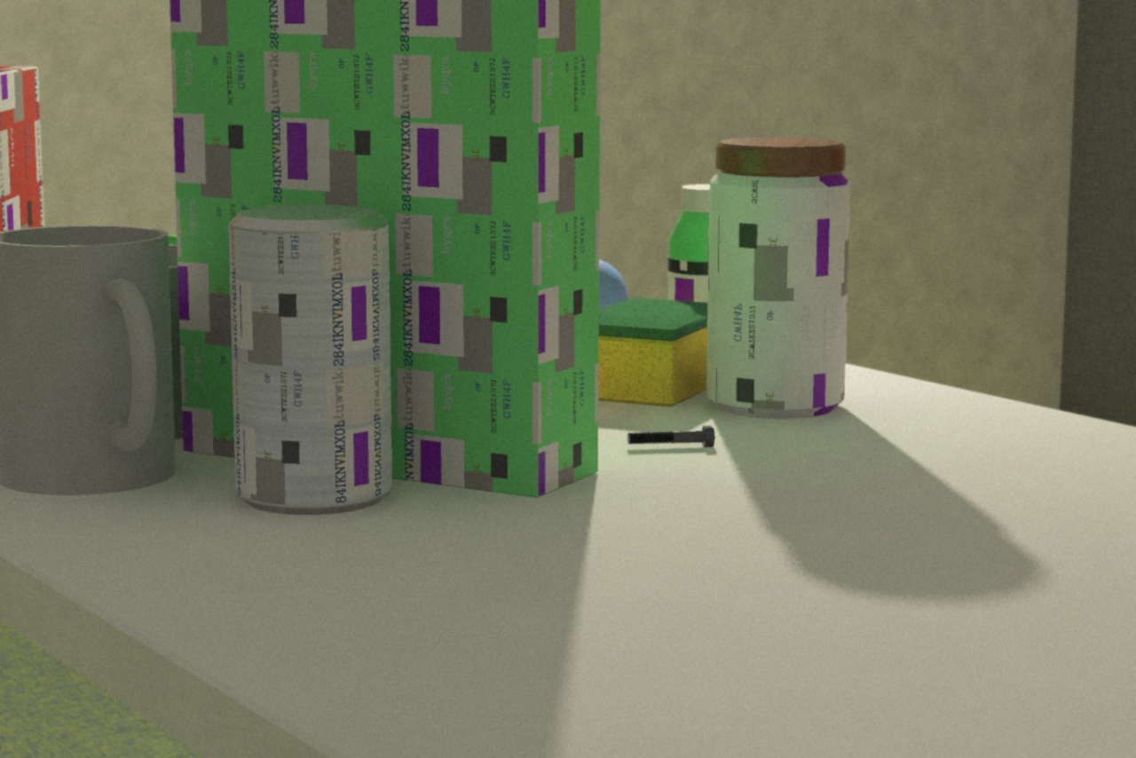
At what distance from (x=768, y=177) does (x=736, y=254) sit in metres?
0.041

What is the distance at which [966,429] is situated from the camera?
3.514 ft

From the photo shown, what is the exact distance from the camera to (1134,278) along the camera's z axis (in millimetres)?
5318

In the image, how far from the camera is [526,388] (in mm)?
921

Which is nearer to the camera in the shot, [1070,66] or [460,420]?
[460,420]

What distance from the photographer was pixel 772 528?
2.881 feet

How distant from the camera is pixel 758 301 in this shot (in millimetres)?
1079

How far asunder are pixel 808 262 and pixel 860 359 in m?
4.154

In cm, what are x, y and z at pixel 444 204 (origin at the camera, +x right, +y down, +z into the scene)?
(-5.3, -7.4, 92.6)

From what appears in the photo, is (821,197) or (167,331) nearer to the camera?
(167,331)

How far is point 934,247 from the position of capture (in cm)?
525.9

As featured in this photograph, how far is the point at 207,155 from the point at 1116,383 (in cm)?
467.8

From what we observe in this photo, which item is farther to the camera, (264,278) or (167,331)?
(167,331)

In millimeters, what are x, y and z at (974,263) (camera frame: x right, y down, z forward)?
(996, -284, 5337)

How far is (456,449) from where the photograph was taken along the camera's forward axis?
3.093 feet

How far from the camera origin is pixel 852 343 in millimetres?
5167

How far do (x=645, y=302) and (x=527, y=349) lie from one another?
297 mm
